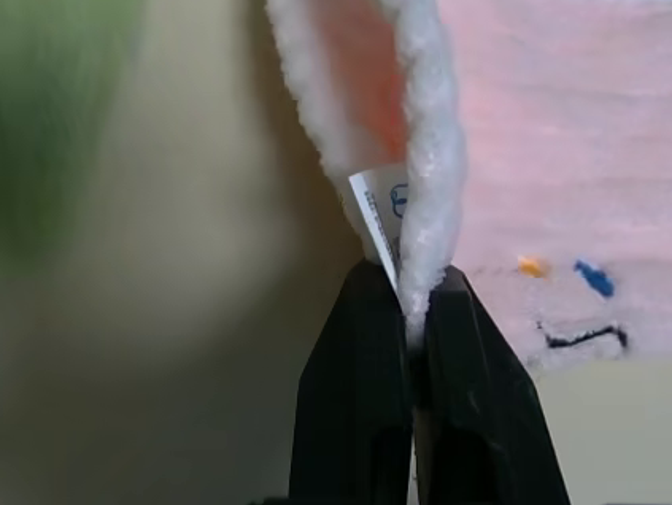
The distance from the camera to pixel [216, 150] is 0.13 m.
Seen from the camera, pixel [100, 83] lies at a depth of 0.13 m.
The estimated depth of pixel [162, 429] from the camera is 0.12 m.
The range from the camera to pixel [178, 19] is 0.14 m.
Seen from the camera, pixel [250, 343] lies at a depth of 0.13 m.
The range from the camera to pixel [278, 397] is 0.13 m.
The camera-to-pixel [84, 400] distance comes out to 0.12 m.
